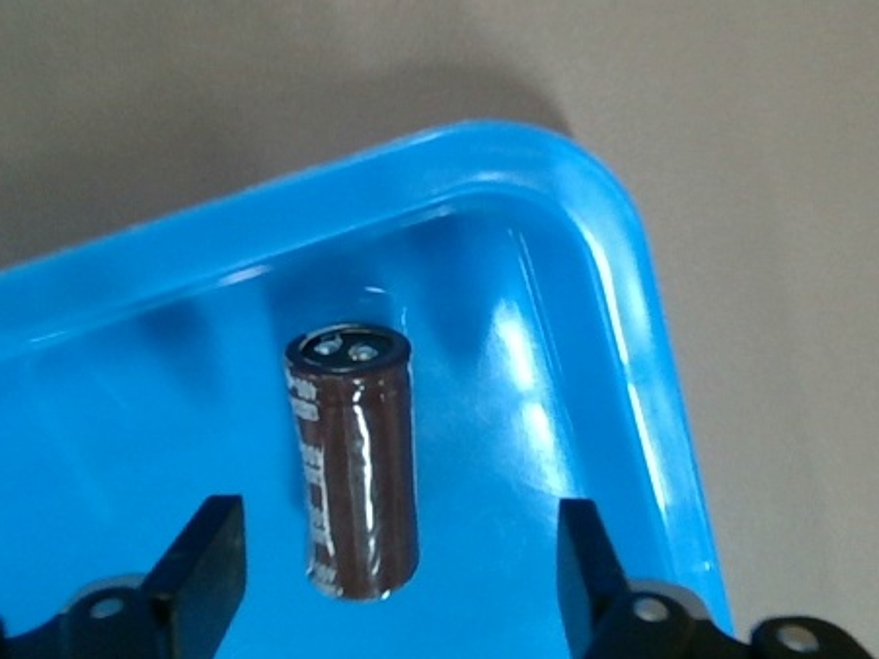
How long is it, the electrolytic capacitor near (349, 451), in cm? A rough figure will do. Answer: I'd guess 7 cm.
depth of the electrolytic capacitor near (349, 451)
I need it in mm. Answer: The camera is 170 mm from the electrolytic capacitor near (349, 451).
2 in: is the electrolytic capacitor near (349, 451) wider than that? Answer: no
